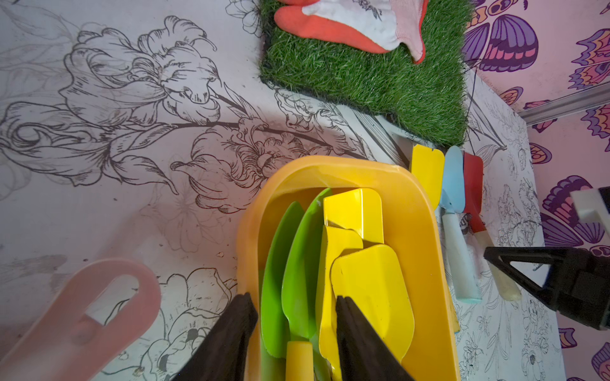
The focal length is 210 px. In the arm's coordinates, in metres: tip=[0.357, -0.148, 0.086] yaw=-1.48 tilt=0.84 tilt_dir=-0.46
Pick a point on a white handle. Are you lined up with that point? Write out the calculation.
White handle: at (458, 254)
Going straight down, the gripper lands at: (273, 295)
Gap right in the picture: about 0.278 m
Gap up in the picture: about 0.009 m
Picture right, in the arm's axes = (cos(yaw), sin(yaw)) = (cos(-1.48), sin(-1.48)) = (0.091, -0.996)
Picture up, in the arm's axes = (-sin(yaw), cos(yaw)) = (0.996, 0.091)
Move = gap right * picture right + gap up * picture up = 0.278 * (0.091, -0.996) + 0.009 * (0.996, 0.091) = (0.034, -0.276) m
Goal = tip + move = (0.357, -0.148) + (0.034, -0.276) = (0.391, -0.424) m
Distance to move = sqrt(0.034^2 + (-0.276)^2) = 0.278 m
Lined up (within 0.02 m)? 0.278 >= 0.02, so no
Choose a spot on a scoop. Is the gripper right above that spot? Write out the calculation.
Scoop: at (509, 291)
Going straight down, the gripper lands at: (273, 295)
Gap right in the picture: about 0.335 m
Gap up in the picture: about -0.035 m
Picture right, in the arm's axes = (cos(yaw), sin(yaw)) = (cos(-1.48), sin(-1.48)) = (0.091, -0.996)
Picture up, in the arm's axes = (-sin(yaw), cos(yaw)) = (0.996, 0.091)
Move = gap right * picture right + gap up * picture up = 0.335 * (0.091, -0.996) + (-0.035) * (0.996, 0.091) = (-0.004, -0.337) m
Goal = tip + move = (0.357, -0.148) + (-0.004, -0.337) = (0.353, -0.485) m
Distance to move = sqrt((-0.004)^2 + (-0.337)^2) = 0.337 m
Lined up (within 0.02 m)? 0.337 >= 0.02, so no
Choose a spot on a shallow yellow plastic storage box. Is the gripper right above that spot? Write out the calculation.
Shallow yellow plastic storage box: at (414, 225)
Going straight down, the gripper lands at: (273, 295)
Gap right in the picture: about 0.114 m
Gap up in the picture: about 0.038 m
Picture right, in the arm's axes = (cos(yaw), sin(yaw)) = (cos(-1.48), sin(-1.48)) = (0.091, -0.996)
Picture up, in the arm's axes = (-sin(yaw), cos(yaw)) = (0.996, 0.091)
Move = gap right * picture right + gap up * picture up = 0.114 * (0.091, -0.996) + 0.038 * (0.996, 0.091) = (0.048, -0.110) m
Goal = tip + move = (0.357, -0.148) + (0.048, -0.110) = (0.405, -0.258) m
Distance to move = sqrt(0.048^2 + (-0.110)^2) = 0.120 m
Lined up (within 0.02 m)? 0.120 >= 0.02, so no
